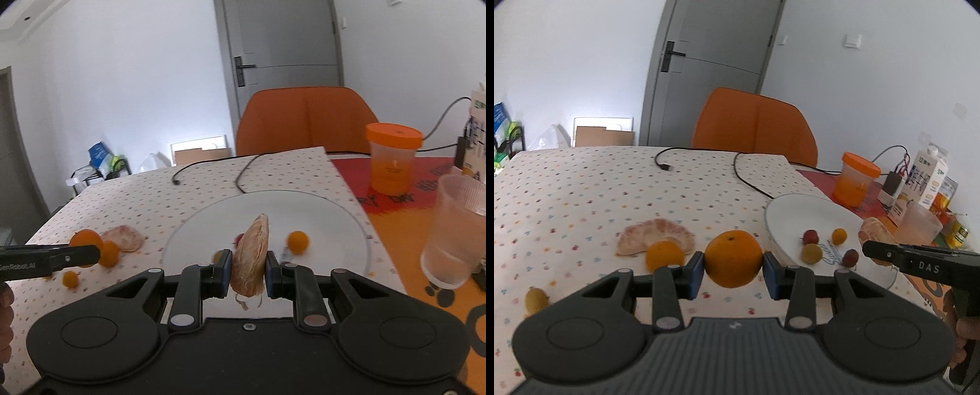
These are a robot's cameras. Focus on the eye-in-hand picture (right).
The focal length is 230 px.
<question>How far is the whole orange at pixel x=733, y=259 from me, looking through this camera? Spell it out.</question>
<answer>five inches</answer>
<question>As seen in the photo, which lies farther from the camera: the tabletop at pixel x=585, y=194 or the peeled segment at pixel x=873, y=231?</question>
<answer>the tabletop</answer>
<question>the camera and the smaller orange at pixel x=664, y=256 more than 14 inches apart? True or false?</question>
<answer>false</answer>
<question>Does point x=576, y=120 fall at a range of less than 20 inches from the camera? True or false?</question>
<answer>false</answer>
